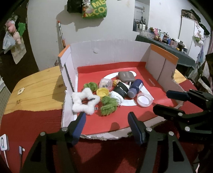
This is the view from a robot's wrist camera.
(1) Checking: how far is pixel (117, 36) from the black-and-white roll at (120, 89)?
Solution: approx 1.256 metres
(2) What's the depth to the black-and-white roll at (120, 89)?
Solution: 0.183 metres or so.
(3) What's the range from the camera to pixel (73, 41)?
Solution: Somewhere near 0.993 metres.
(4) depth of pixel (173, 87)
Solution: Roughly 0.185 metres from the viewpoint.
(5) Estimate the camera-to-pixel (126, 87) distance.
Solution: Around 0.195 metres.
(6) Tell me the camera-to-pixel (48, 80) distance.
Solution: That's 0.256 metres.
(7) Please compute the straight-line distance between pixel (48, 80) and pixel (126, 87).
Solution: It's about 0.282 metres.
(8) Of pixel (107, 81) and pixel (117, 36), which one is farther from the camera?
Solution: I'd go with pixel (117, 36).
